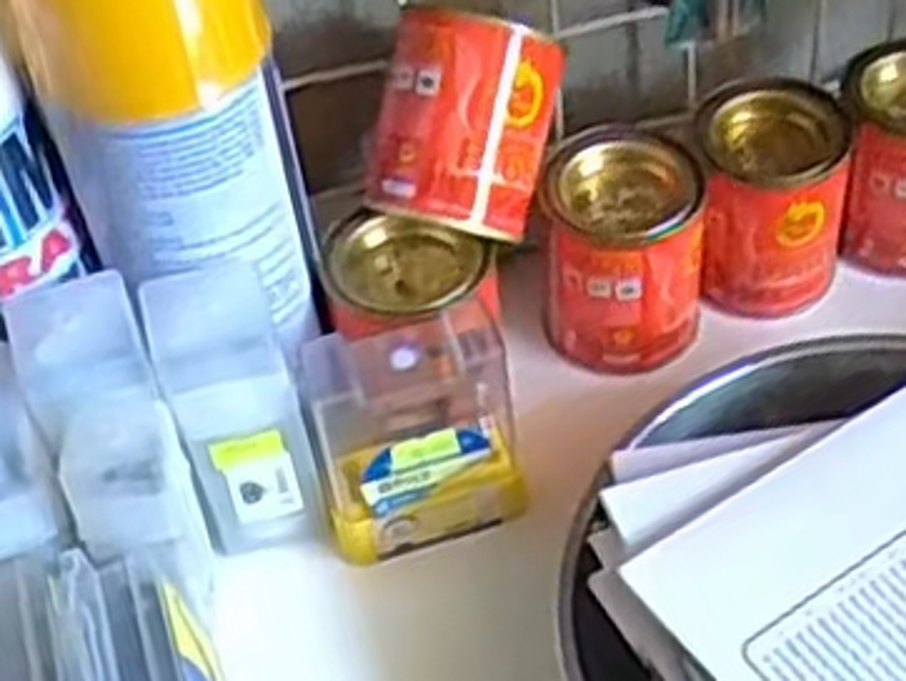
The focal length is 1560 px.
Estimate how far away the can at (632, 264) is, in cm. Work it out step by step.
Endpoints: (622, 124), (622, 374)
Real span ≈ 8.6 cm
Span in the image = 374 − 124 = 250 px
Distance = focal length × real span / span in the image = 1560 × 8.6 / 250 = 53.7 cm
